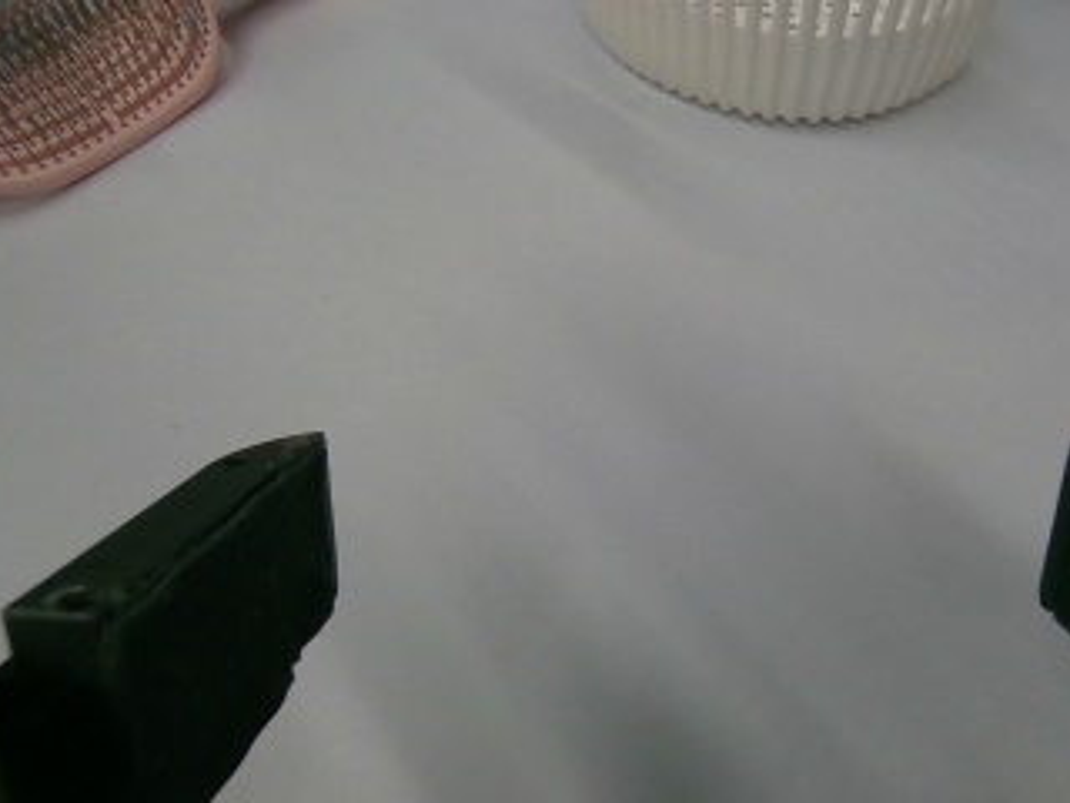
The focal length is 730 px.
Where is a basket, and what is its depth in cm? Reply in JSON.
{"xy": [794, 58], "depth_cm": 21.4}
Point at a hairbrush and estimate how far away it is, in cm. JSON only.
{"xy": [58, 92], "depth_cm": 25.0}
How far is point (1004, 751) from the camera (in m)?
0.133
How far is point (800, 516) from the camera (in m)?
0.161
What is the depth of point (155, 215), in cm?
23.1
